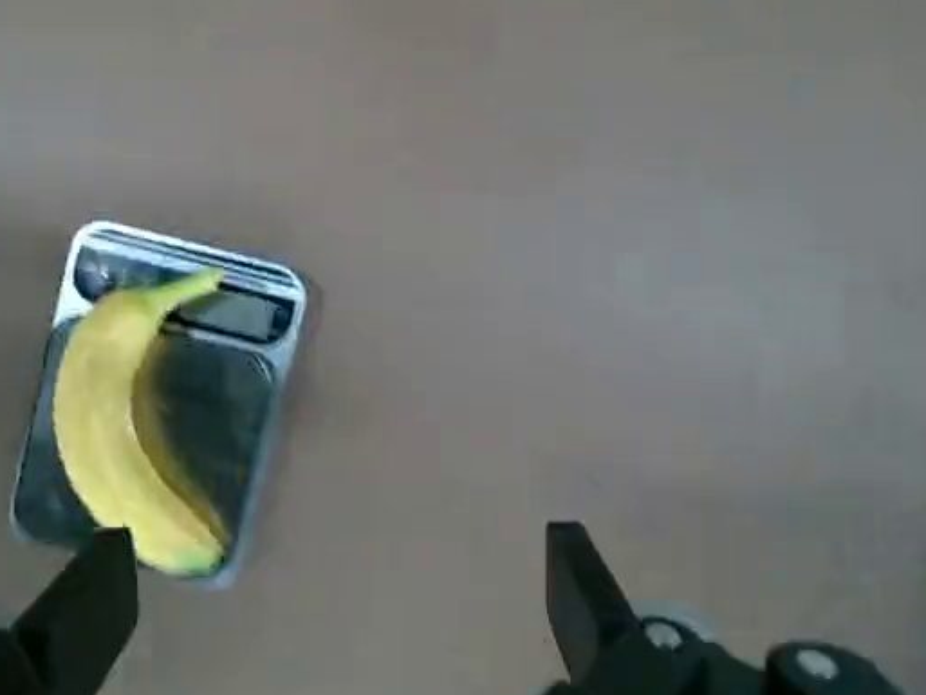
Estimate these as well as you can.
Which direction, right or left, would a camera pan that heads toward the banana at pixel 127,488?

left

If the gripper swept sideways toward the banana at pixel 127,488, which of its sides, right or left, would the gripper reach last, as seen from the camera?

left

